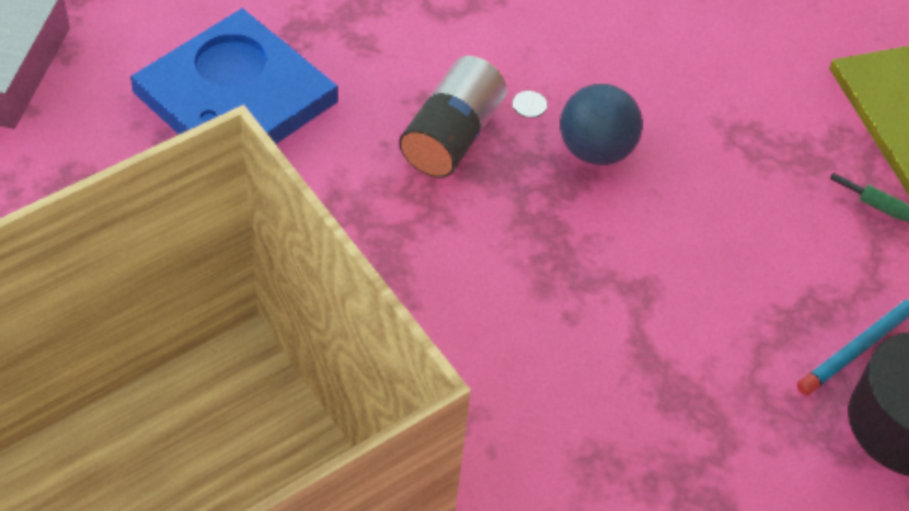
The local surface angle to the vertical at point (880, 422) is 0 deg.
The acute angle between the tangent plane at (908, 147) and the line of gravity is 90 deg.
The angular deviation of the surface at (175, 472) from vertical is 90 deg.
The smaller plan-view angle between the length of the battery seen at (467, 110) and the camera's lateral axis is 63 deg.
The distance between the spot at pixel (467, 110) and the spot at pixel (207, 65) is 6 inches.
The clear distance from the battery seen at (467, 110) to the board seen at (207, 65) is 2 inches.
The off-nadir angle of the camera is 36 deg.
